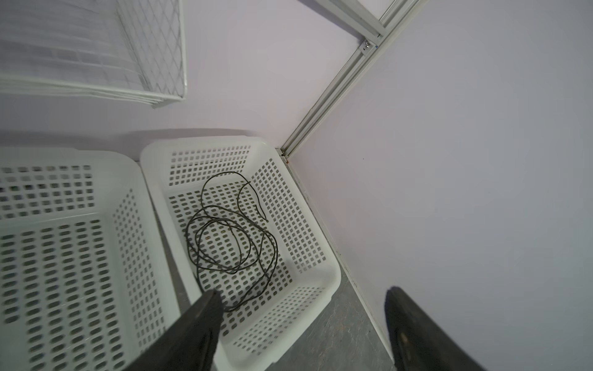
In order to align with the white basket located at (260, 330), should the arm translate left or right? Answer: Left.
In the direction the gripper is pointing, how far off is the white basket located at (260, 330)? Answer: Around 0.138 m.
